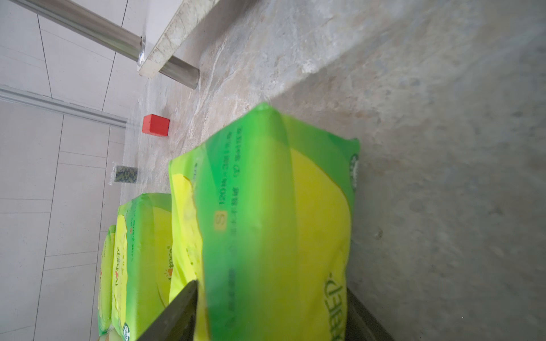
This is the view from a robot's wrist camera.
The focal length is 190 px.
the point at <185, 290> depth	8 centimeters
the point at <132, 181> behind the point at <229, 22> (depth)	29 centimeters
deeper of the point at <242, 47> and the point at <479, 157>	the point at <242, 47>
camera-to-point at <190, 156> distance	9 centimeters
estimated depth of the point at <326, 107>	12 centimeters
